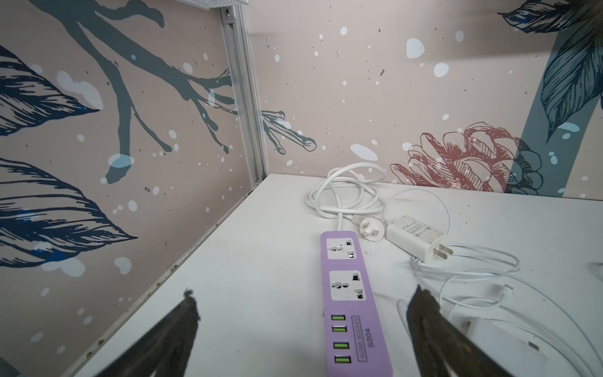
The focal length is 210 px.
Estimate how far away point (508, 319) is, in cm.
20.9
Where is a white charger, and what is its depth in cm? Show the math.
Location: (421, 240)
Edges: (412, 254), (427, 224)
Size in pixels = sqrt((427 - 412)**2 + (254 - 224)**2) = 34 px
True size ~ 4.6 cm
Depth = focal length * true size / size in pixels = 210 * 4.6 / 34 = 28.4 cm
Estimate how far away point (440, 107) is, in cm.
41.4
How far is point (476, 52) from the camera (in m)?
0.367
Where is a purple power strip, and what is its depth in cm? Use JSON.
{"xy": [356, 348], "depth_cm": 16.9}
